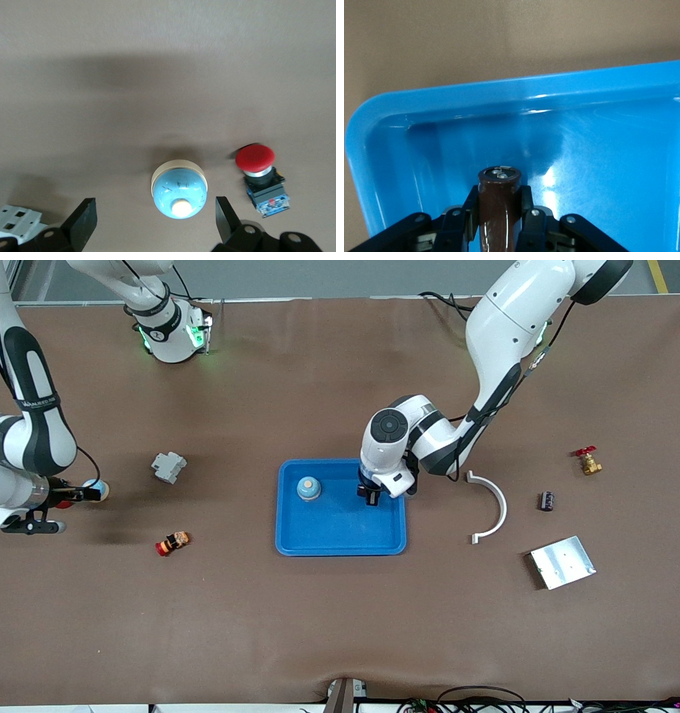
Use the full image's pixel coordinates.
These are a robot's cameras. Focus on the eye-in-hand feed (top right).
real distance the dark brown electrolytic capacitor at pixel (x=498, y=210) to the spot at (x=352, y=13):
17 centimeters
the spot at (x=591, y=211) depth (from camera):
17 centimeters
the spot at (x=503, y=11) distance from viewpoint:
14 centimeters
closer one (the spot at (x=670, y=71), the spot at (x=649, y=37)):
the spot at (x=670, y=71)
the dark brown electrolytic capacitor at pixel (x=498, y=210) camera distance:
13 centimeters
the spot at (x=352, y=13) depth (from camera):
14 centimeters
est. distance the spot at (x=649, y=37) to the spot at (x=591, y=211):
14 centimeters
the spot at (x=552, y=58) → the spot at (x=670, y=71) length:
7 centimeters
